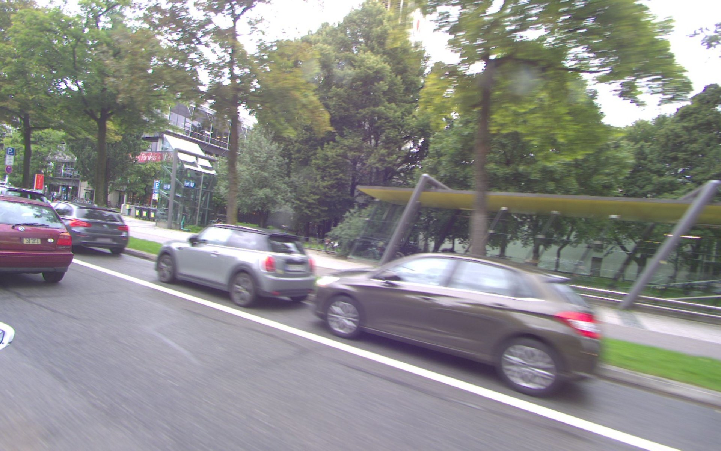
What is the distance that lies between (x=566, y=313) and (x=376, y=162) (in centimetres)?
2375

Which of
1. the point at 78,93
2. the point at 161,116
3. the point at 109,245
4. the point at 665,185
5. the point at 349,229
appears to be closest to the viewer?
the point at 109,245

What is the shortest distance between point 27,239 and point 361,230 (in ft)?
45.3

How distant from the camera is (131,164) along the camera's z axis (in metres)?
55.7

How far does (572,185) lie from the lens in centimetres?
1835

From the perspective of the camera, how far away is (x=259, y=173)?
2876 cm

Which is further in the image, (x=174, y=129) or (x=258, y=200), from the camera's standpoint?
(x=258, y=200)

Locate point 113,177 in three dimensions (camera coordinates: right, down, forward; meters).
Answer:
(-32.81, -7.29, 48.87)

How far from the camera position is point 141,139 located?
53072 millimetres

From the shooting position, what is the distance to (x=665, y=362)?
619 cm

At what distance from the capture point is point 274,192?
2961cm

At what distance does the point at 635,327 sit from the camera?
29.9ft

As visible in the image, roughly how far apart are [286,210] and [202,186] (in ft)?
23.3

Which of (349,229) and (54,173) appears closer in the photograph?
(349,229)

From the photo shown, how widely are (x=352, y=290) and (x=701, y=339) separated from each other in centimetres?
860

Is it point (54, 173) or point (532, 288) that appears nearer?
point (532, 288)

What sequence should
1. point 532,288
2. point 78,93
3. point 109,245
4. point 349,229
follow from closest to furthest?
point 532,288 → point 109,245 → point 78,93 → point 349,229

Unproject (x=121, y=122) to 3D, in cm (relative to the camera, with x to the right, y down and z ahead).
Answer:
(-1035, -467, 1597)

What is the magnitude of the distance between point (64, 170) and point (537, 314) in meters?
80.3

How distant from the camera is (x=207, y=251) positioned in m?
7.39

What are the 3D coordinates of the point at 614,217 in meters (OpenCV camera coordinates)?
(8.62, -0.60, 12.64)

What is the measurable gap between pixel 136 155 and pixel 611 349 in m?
58.0

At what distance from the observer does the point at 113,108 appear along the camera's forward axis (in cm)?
1545
